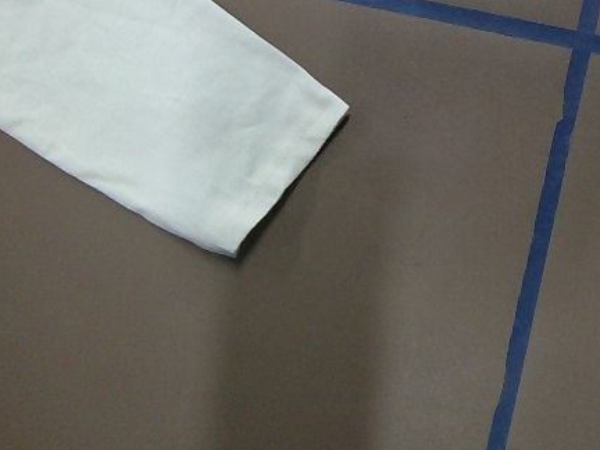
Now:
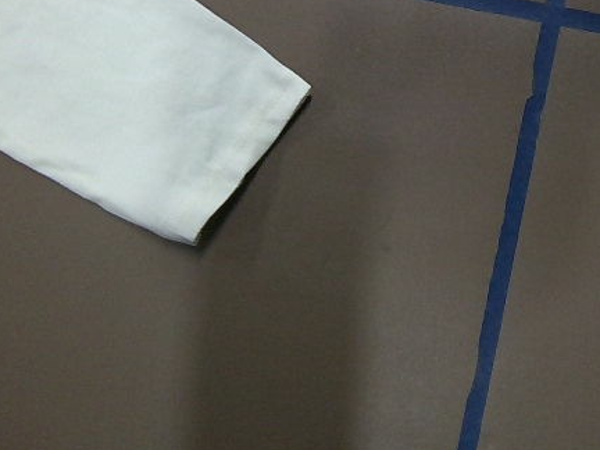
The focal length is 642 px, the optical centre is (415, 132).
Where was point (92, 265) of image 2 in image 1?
[134, 274]
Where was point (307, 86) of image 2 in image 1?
[346, 106]
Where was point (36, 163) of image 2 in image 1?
[84, 174]
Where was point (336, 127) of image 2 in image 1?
[372, 145]
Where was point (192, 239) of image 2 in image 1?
[232, 251]
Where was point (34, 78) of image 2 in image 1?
[84, 93]
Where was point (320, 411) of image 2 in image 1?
[350, 421]
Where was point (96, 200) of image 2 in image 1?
[140, 212]
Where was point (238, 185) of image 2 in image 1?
[277, 200]
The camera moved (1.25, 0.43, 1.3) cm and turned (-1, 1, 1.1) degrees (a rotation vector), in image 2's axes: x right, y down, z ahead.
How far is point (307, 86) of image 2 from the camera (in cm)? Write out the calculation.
Match in image 1: (346, 106)
Lens distortion: small
Corrected for the turn = (346, 106) rotated by (1, -1, -1.1) degrees = (334, 96)
Parallax in x = 334 - 307 = 27 px
Pixels from centre = 334 - 415 = -81 px
Depth = (focal length * move right - pixels from centre * move ahead) / parallax = (642 * 1.25 - (-81) * 1.3) / 27 = (802.5 - (-105.3)) / 27 = 907.8 / 27 = 33.6 cm
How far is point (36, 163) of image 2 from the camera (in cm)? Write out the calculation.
Match in image 1: (84, 174)
Lens distortion: small
Corrected for the turn = (84, 174) rotated by (1, -1, -1.1) degrees = (71, 170)
Parallax in x = 71 - 36 = 35 px
Pixels from centre = 71 - 415 = -344 px
Depth = (focal length * move right - pixels from centre * move ahead) / parallax = (642 * 1.25 - (-344) * 1.3) / 35 = (802.5 - (-447.2)) / 35 = 1249.7 / 35 = 35.7 cm
